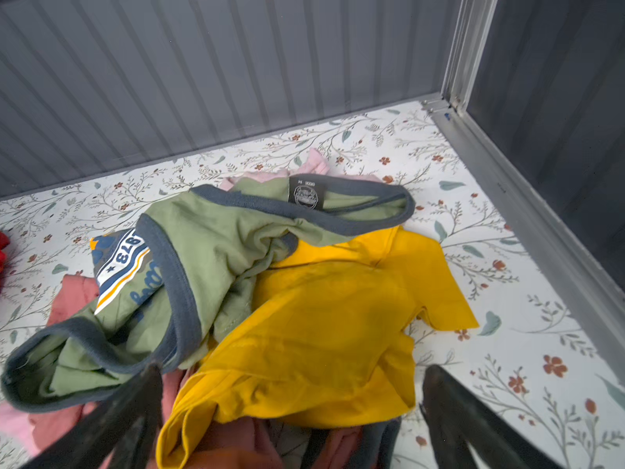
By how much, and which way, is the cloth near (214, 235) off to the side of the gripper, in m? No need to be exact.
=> I'd say 0.06 m to the left.
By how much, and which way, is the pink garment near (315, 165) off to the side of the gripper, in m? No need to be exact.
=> I'd say 0.04 m to the right.
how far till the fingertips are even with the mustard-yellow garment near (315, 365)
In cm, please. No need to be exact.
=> Around 5 cm to go.
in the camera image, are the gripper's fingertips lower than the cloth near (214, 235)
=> Yes.
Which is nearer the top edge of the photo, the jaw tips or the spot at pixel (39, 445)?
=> The jaw tips are nearer the top of the photo than the spot at pixel (39, 445).
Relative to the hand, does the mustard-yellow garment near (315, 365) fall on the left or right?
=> Right, as far as I can tell.
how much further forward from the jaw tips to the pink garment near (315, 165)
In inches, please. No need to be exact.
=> That'd be 12 in.
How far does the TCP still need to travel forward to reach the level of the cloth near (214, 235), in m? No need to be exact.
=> The cloth near (214, 235): 0.12 m.
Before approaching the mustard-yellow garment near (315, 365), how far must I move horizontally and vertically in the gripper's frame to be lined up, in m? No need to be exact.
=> Go 0.02 m to the right and 0.06 m down.
